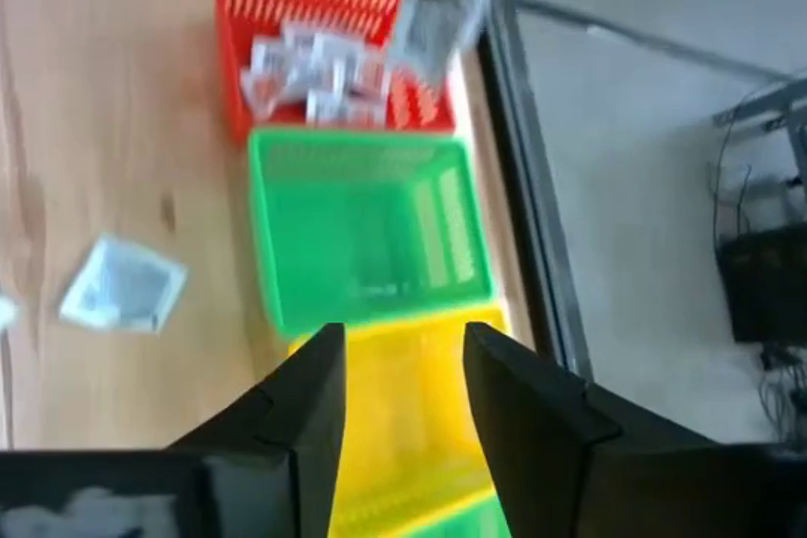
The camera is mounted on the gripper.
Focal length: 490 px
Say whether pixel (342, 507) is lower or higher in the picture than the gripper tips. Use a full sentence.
In the picture, pixel (342, 507) appears lower than the gripper tips.
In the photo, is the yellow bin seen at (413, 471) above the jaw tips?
No.
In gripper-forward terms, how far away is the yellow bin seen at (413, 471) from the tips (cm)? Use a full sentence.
To be level with the yellow bin, the gripper must still advance 16.0 centimeters.
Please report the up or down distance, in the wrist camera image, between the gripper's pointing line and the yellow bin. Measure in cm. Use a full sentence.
In the wrist view, the vertical jog that puts the tool tip in line with the yellow bin is 18.6 centimeters down.
